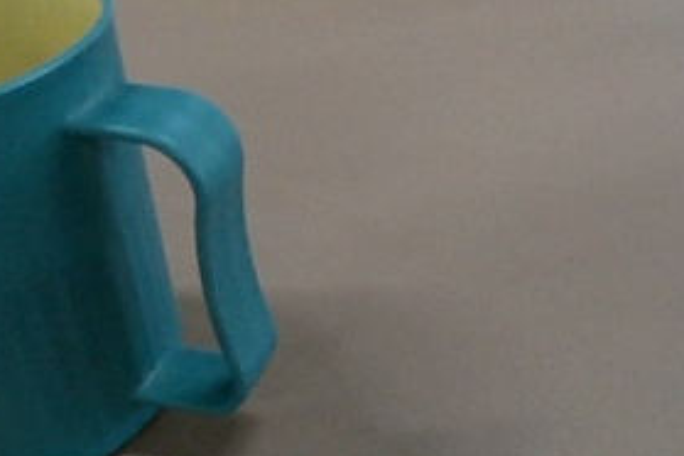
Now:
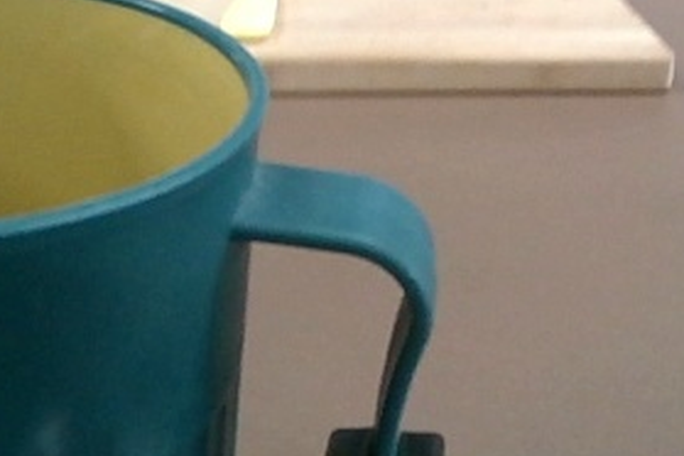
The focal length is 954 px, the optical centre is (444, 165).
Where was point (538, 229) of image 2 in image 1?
[522, 55]
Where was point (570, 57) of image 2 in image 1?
out of view
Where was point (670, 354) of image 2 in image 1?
[624, 132]
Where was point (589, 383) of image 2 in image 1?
[560, 155]
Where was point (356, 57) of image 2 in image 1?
out of view
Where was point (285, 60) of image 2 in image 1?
out of view
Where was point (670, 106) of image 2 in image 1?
out of view
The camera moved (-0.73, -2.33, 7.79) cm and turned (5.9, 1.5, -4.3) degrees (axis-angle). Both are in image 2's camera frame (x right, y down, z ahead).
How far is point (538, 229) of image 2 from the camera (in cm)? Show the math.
In image 1: (522, 55)
Lens distortion: small
Corrected for the turn = (522, 55) rotated by (-5.9, -1.5, 4.3) degrees = (501, 159)
Shift in y = 159 − 229 = -70 px
Pixels from centre = 159 − 165 = -6 px
Depth = (focal length × move down − pixels from centre × move ahead) ÷ shift = (954 × (-2.33) − (-6) × 7.79) ÷ (-70) = (-2222.82 − (-46.74)) ÷ (-70) = -2176.08 ÷ (-70) = 31.1 cm
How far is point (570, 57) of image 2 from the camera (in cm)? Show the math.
In image 1: out of view, so can't triangulate
Depth ≈ 41.0 cm
